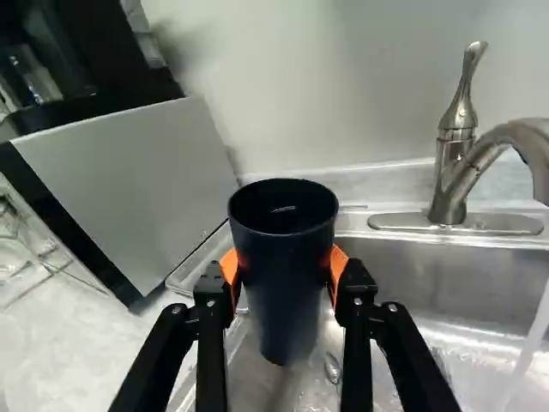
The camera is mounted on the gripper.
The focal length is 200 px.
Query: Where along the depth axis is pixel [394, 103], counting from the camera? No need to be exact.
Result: 40 cm
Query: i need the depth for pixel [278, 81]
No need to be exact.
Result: 46 cm
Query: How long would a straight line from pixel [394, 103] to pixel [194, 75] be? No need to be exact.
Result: 49 cm
